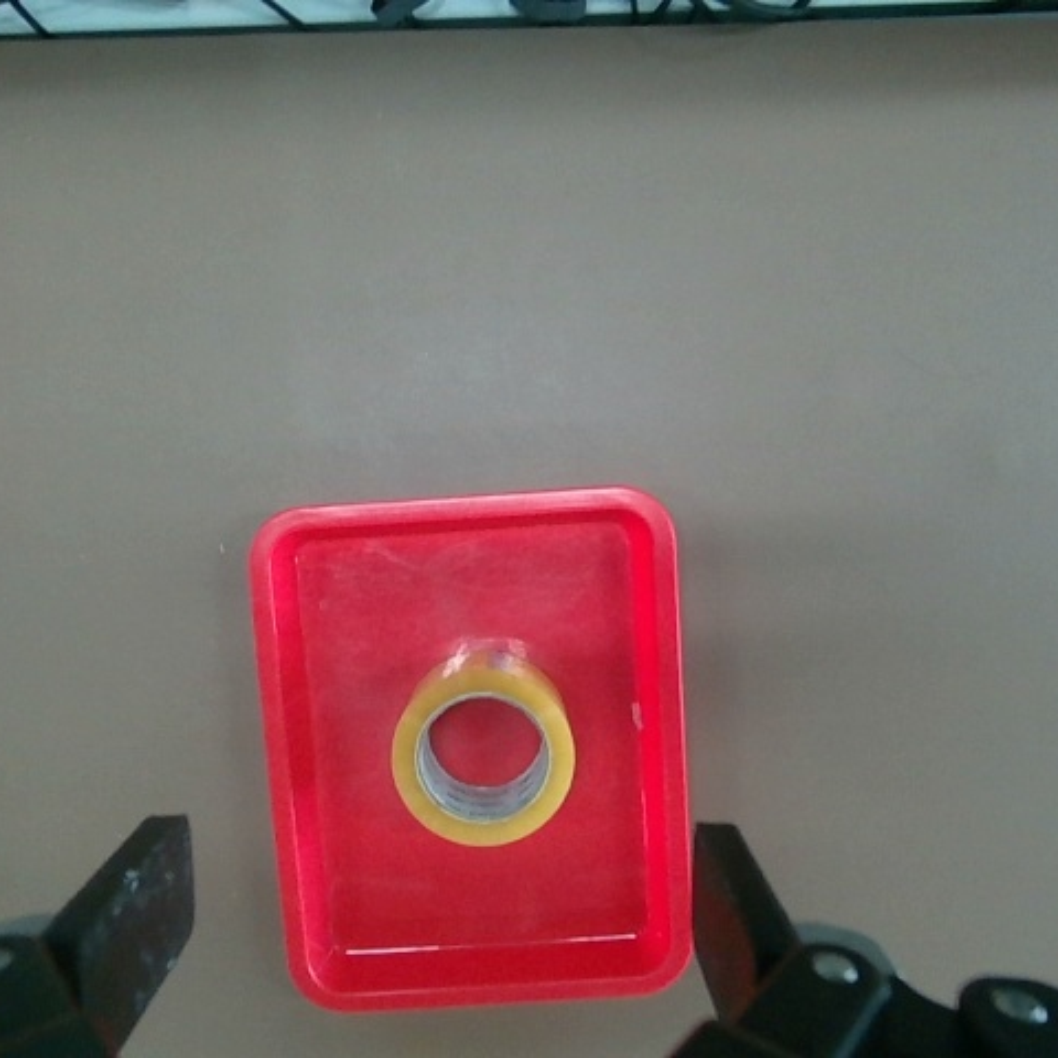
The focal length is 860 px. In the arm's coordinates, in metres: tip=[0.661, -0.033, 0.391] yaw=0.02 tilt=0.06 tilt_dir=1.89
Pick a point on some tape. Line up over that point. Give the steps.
Tape: at (483, 768)
Going straight down, the gripper lands at: (494, 585)
Offset right in the image ≈ -0.009 m
Offset up in the image ≈ -0.125 m
Image right, in the arm's axes = (cos(yaw), sin(yaw)) = (cos(0.02), sin(0.02)) = (1.000, 0.020)
Image up, in the arm's axes = (-sin(yaw), cos(yaw)) = (-0.020, 1.000)
Move = offset right * image right + offset up * image up = -0.009 * (1.000, 0.020) + (-0.125) * (-0.020, 1.000) = (-0.006, -0.125) m
Goal = tip + move = (0.661, -0.033) + (-0.006, -0.125) = (0.655, -0.158) m
Distance to move = sqrt((-0.006)^2 + (-0.125)^2) = 0.125 m
Already lined up (within 0.02 m)? 0.125 >= 0.02, so no
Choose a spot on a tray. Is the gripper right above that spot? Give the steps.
Tray: at (470, 510)
Going straight down, the gripper lands at: (494, 585)
Offset right in the image ≈ -0.014 m
Offset up in the image ≈ 0.050 m
Image right, in the arm's axes = (cos(yaw), sin(yaw)) = (cos(0.02), sin(0.02)) = (1.000, 0.020)
Image up, in the arm's axes = (-sin(yaw), cos(yaw)) = (-0.020, 1.000)
Move = offset right * image right + offset up * image up = -0.014 * (1.000, 0.020) + 0.050 * (-0.020, 1.000) = (-0.015, 0.050) m
Goal = tip + move = (0.661, -0.033) + (-0.015, 0.050) = (0.646, 0.017) m
Distance to move = sqrt((-0.015)^2 + 0.050^2) = 0.052 m
Lined up (within 0.02 m)? 0.052 >= 0.02, so no
